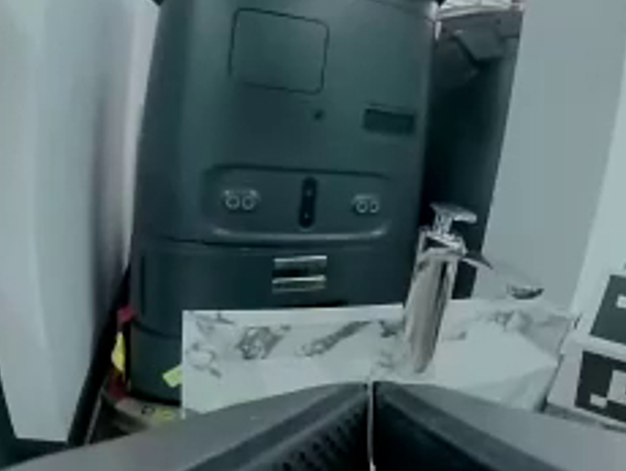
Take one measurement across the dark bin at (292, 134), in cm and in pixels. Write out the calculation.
Physical size ~ 54.5 cm
Opposite edges: (140, 142), (425, 161)
Apparent size = sqrt((425 - 140)**2 + (161 - 142)**2) = 286 px
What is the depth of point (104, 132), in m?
0.872
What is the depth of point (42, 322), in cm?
52.3
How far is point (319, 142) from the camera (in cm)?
72.7
